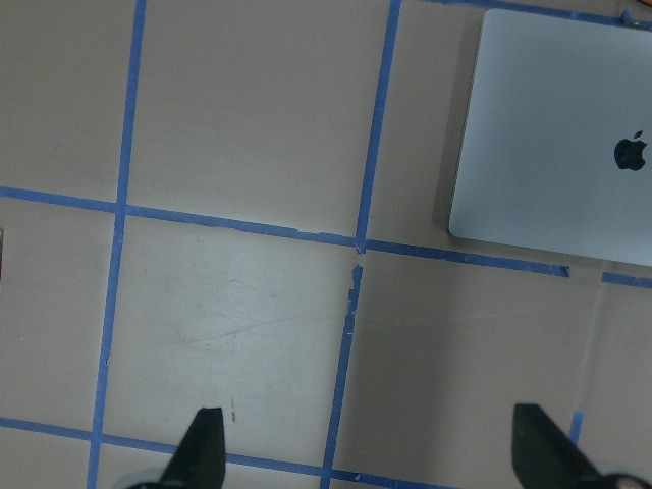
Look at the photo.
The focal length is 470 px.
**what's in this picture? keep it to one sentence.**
a closed silver laptop lies on a pale surface marked into a grid with blue tape, with dark gripper fingers showing at the bottom edge.

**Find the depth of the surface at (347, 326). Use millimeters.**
465 mm

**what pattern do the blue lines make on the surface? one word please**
grid

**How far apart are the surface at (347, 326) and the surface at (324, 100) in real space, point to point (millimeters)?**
219 mm

